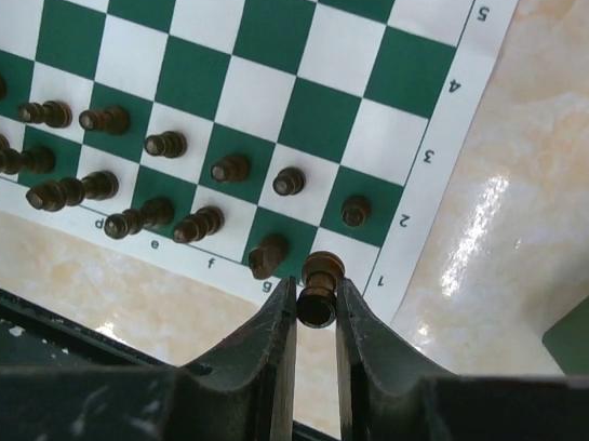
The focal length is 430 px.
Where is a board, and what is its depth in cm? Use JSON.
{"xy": [340, 74], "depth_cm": 22.2}
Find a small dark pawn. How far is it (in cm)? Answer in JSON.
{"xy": [170, 144], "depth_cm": 22.5}
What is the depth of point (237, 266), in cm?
25.3
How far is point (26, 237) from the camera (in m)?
0.27
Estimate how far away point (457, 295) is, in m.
0.24
